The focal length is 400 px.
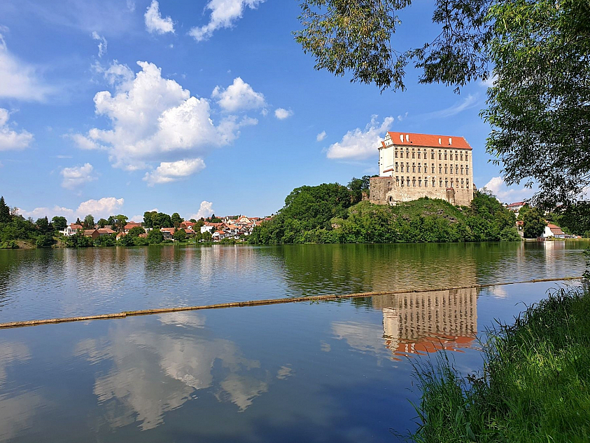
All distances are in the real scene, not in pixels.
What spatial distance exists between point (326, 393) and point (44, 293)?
70.7 ft

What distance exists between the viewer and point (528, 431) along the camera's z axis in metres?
4.85

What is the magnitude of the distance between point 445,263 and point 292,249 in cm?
3669

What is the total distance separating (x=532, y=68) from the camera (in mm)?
9468

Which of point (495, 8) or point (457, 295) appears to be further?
point (457, 295)

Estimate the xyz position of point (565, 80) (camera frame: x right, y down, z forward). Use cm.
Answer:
(662, -345, 969)

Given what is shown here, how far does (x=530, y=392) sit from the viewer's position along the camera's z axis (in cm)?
592

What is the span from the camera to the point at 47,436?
694 cm

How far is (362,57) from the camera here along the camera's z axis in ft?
29.5

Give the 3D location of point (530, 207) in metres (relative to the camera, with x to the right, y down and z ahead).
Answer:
(7.67, -0.47, 12.93)

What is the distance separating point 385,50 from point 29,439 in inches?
408

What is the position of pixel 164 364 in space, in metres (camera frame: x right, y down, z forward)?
(-3.42, 3.74, 10.41)

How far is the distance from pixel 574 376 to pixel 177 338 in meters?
10.7

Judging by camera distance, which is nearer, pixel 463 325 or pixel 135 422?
pixel 135 422

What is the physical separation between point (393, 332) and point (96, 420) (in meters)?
8.77

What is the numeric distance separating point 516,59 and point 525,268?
2805 cm

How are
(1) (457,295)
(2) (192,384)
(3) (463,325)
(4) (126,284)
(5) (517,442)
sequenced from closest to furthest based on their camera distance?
(5) (517,442) → (2) (192,384) → (3) (463,325) → (1) (457,295) → (4) (126,284)

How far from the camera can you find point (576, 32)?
25.1 feet

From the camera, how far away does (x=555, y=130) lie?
10143mm

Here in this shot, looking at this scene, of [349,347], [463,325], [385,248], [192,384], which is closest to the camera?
[192,384]

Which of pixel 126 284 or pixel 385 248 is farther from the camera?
pixel 385 248

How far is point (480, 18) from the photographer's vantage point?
9308 millimetres

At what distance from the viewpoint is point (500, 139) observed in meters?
11.5
